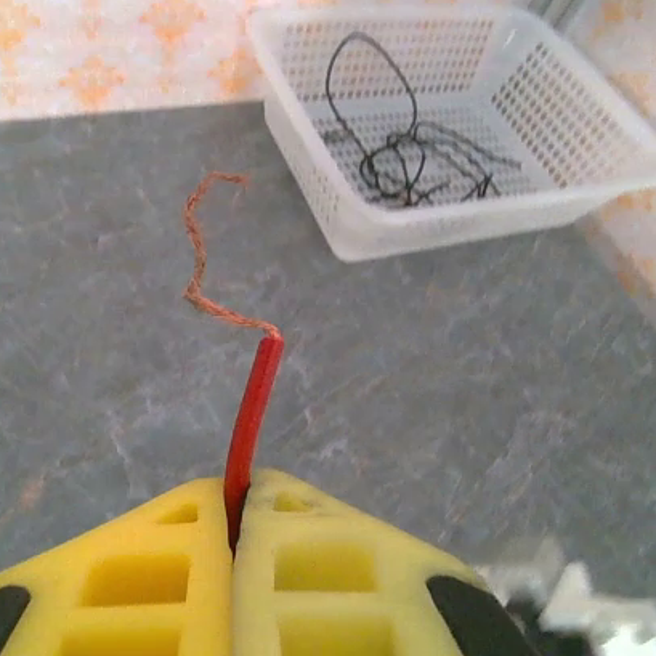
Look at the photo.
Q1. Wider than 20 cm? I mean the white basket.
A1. Yes.

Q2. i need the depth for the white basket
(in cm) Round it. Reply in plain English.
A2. Judging by eye, the white basket is 71 cm from the camera.

